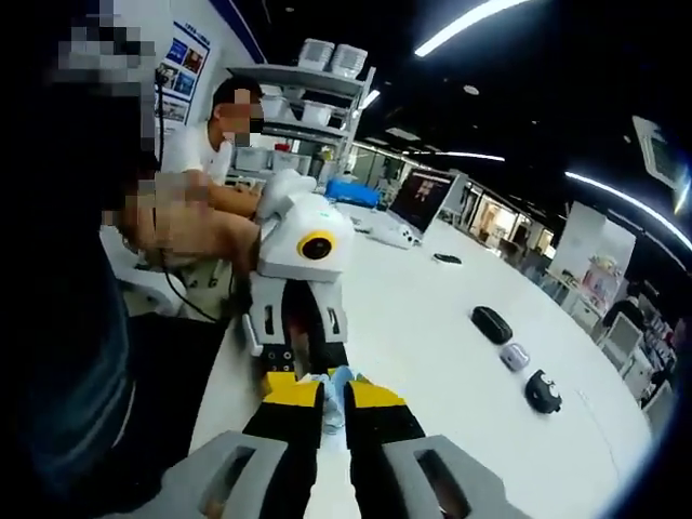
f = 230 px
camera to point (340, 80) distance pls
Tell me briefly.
Point (340, 80) is at a depth of 155.8 cm.
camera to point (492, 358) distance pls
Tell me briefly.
Point (492, 358) is at a depth of 26.3 cm.
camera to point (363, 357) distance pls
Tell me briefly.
Point (363, 357) is at a depth of 22.7 cm.
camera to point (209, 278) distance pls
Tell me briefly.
Point (209, 278) is at a depth of 140.1 cm.
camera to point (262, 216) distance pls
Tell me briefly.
Point (262, 216) is at a depth of 18.1 cm.
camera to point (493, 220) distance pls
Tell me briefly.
Point (493, 220) is at a depth of 473.5 cm.
